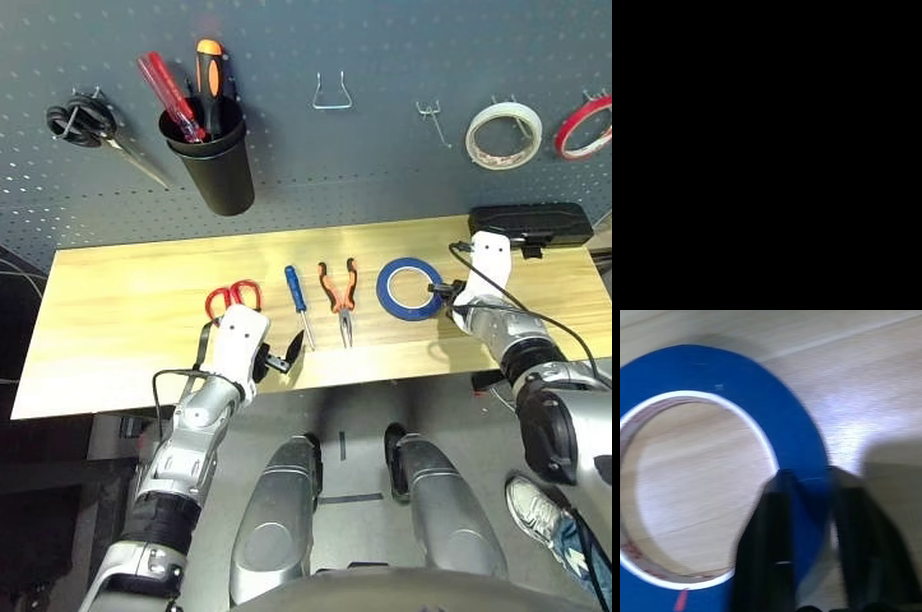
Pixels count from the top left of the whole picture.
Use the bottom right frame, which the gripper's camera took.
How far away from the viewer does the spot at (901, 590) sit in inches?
I'd say 3.0 inches.
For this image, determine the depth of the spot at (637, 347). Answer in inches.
About 6.8 inches from the camera.
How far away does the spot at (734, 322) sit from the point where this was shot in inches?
I'd say 6.3 inches.
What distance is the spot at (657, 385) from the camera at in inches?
About 5.8 inches.
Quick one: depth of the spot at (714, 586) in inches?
The camera is 5.7 inches from the spot at (714, 586).
